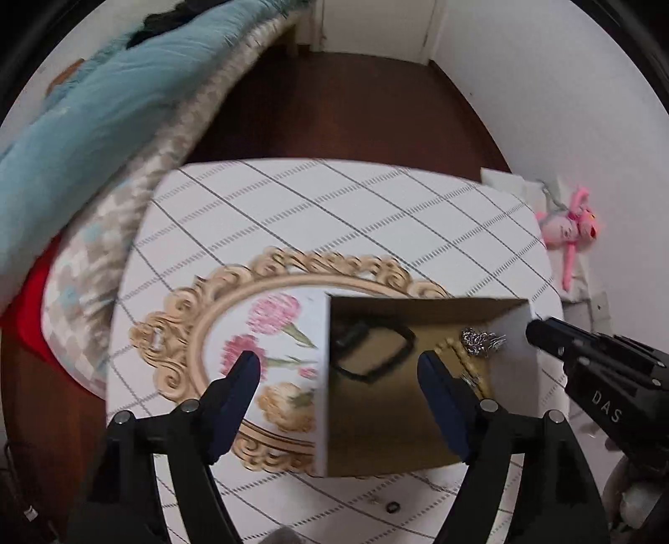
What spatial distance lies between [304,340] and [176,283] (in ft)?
0.483

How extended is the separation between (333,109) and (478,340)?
1.226m

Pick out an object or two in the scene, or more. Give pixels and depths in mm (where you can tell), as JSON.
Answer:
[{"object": "open cardboard box", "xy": [418, 418], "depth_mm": 202}, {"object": "black bracelet", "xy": [367, 351]}, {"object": "teal blanket", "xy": [84, 124]}, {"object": "beaded gold strand", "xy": [464, 359]}, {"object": "bunched silver chain", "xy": [483, 340]}, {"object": "small dark ring", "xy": [392, 507]}]

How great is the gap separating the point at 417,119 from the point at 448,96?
534mm

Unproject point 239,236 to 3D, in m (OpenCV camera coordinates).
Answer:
(-0.103, -0.051, 0.254)

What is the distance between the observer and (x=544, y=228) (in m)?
0.566

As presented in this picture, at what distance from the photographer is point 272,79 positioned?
1139mm

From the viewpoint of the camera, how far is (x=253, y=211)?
26.6 centimetres

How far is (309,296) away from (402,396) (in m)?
0.125

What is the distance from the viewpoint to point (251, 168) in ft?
0.944

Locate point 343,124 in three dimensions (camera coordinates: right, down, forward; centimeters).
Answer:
(2.9, -71.6, 99.0)

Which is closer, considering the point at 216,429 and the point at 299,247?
the point at 216,429

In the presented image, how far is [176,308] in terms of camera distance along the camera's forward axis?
0.221 meters

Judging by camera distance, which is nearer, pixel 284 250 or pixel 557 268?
pixel 284 250

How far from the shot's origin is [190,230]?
0.252m

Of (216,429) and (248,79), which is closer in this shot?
(216,429)

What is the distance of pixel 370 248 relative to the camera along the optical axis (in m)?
0.259

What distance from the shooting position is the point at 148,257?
237 millimetres
